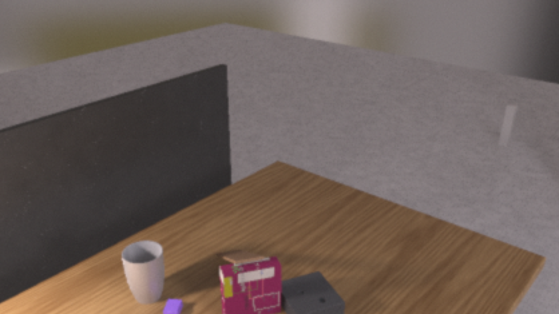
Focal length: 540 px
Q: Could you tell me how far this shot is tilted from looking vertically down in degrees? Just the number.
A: 65
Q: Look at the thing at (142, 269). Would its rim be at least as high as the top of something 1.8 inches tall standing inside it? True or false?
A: true
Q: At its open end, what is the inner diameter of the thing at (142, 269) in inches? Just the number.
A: 2.8
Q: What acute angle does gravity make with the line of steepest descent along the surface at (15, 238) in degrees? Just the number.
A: 0
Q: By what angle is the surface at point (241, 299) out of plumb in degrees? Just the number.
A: 0
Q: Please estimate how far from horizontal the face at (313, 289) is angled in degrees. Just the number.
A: 0
